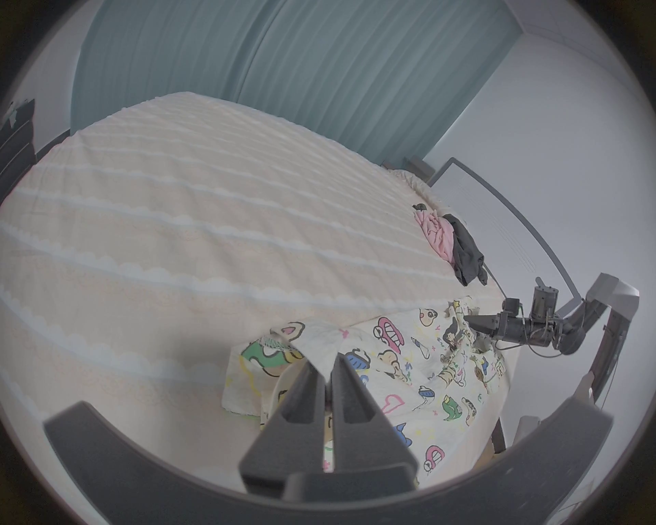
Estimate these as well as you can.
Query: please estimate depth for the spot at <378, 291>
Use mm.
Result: 263
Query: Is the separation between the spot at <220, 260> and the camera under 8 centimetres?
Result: No
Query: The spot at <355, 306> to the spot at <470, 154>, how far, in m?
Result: 1.809
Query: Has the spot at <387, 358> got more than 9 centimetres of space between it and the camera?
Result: Yes
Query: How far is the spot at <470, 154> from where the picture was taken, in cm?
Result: 112.5
